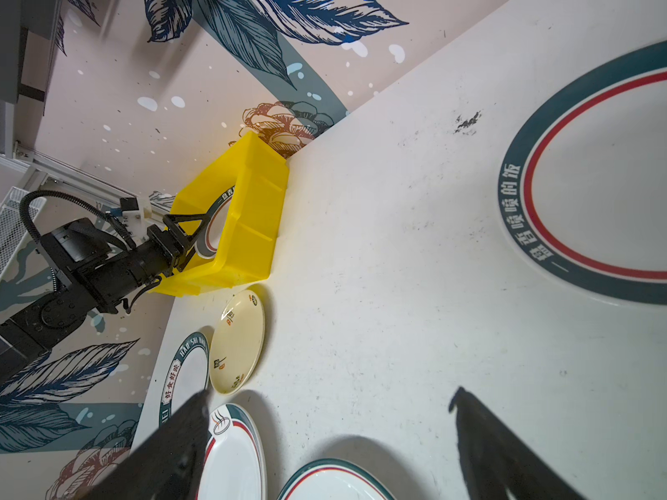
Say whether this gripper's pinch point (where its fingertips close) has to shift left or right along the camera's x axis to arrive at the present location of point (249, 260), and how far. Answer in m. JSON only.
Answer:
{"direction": "left", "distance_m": 0.131}

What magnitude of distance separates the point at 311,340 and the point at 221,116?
16.94 inches

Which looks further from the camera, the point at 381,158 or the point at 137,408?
the point at 137,408

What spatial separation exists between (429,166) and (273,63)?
298 millimetres

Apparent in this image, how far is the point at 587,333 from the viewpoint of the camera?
188 millimetres

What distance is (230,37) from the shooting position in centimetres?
41.0

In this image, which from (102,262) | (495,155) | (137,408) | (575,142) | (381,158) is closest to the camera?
(575,142)

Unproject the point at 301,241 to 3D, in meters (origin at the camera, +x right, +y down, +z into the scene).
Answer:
(-0.050, -0.013, 0.444)

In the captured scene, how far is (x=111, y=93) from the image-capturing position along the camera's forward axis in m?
0.50

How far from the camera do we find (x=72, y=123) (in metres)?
0.57

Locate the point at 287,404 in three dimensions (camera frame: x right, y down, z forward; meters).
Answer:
(-0.056, 0.178, 0.349)

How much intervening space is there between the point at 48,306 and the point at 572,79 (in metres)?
0.64

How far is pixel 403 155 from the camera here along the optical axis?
35.7cm

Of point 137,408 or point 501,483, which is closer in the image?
point 501,483

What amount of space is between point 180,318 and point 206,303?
13.2 centimetres

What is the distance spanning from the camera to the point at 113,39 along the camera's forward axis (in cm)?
42.3

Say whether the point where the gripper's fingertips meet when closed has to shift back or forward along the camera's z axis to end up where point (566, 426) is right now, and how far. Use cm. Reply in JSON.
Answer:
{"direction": "forward", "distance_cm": 8.5}

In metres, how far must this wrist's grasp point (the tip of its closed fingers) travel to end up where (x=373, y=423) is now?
0.20

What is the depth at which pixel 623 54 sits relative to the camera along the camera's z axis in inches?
8.90

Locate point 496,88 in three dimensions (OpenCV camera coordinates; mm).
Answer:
(173, -161, 297)

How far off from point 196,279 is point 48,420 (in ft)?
1.57

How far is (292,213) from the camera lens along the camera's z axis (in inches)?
19.27

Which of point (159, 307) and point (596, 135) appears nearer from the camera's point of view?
point (596, 135)

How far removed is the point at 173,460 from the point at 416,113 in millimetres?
395

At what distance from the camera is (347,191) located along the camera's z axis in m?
0.41

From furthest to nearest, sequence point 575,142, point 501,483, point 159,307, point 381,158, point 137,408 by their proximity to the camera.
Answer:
point 159,307
point 137,408
point 381,158
point 575,142
point 501,483

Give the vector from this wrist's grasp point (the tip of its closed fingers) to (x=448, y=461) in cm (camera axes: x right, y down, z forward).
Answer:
(8.9, 10.2, 12.1)
